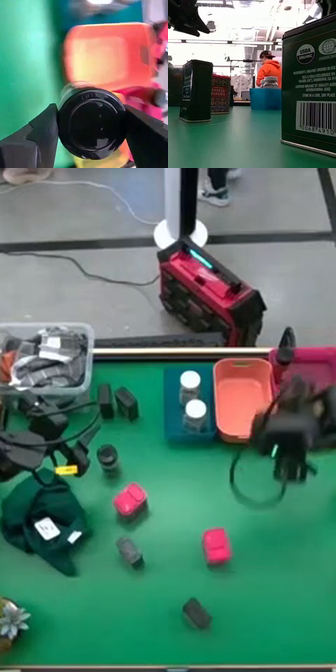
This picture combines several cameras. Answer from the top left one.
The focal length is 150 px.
Question: How wide is the black cap at pixel (65, 126) where the fingers would close on it? In centimeters, please. Format: JSON
Answer: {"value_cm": 4.2}

Question: is the dark round jar at pixel (92, 125) over 6 cm wide
Format: JSON
Answer: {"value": false}

Question: What's the distance between the black cap at pixel (65, 126) and the dark round jar at pixel (92, 125)? In centimeters, please. Format: JSON
Answer: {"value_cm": 1.6}

